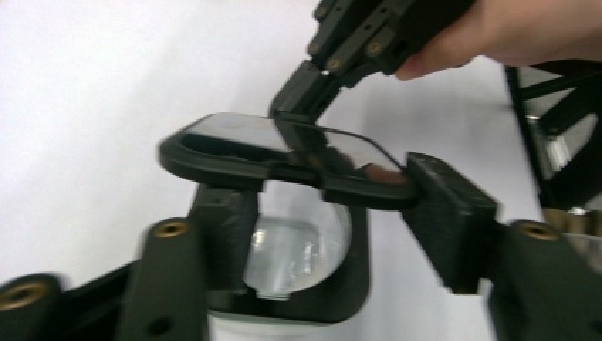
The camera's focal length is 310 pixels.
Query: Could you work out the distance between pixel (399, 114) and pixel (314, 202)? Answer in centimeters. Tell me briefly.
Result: My estimate is 12.0 cm.
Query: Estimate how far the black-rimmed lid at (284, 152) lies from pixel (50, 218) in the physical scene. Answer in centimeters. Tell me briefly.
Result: Roughly 18.7 cm in a straight line.
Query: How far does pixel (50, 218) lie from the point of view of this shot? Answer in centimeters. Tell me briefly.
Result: It's about 19.2 cm away.
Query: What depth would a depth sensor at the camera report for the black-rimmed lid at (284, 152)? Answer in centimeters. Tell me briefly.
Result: The depth is 8.9 cm.
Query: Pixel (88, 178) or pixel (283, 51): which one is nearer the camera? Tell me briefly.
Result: Pixel (88, 178) is nearer the lens.
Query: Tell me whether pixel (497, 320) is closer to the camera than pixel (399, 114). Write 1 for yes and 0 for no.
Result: 1
